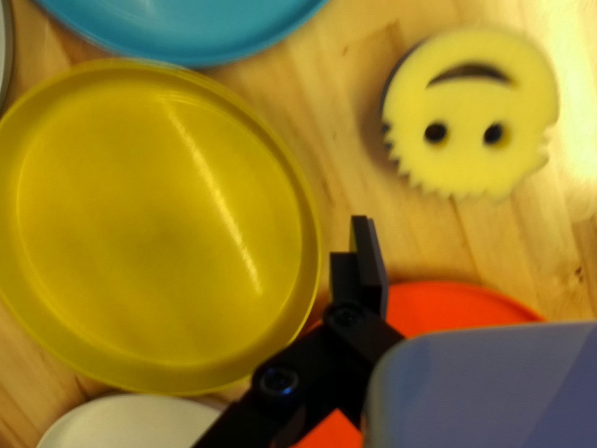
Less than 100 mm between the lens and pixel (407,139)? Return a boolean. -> False
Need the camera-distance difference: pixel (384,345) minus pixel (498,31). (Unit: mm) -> -155 mm.
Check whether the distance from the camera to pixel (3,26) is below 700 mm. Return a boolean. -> True
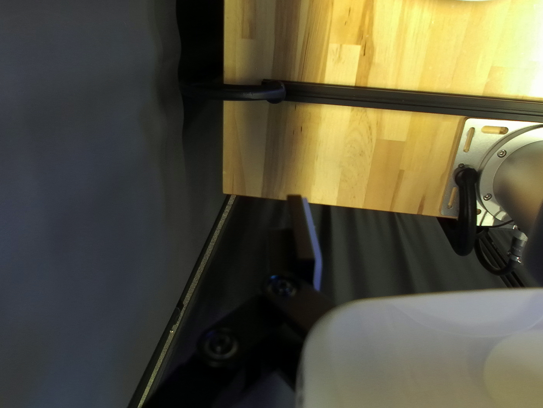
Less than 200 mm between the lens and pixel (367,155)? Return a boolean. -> False
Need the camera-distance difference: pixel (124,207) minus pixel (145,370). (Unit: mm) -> -108 mm.
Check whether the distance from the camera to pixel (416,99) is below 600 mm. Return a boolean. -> True
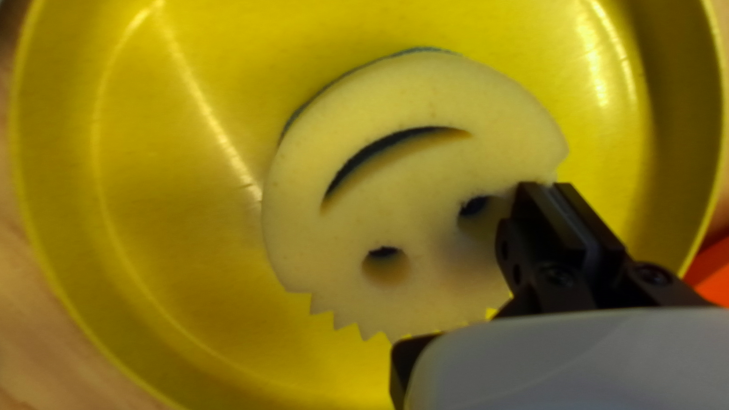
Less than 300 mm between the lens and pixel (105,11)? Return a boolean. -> True
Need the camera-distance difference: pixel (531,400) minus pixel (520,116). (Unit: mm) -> -75 mm.
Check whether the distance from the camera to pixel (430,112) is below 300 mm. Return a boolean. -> True
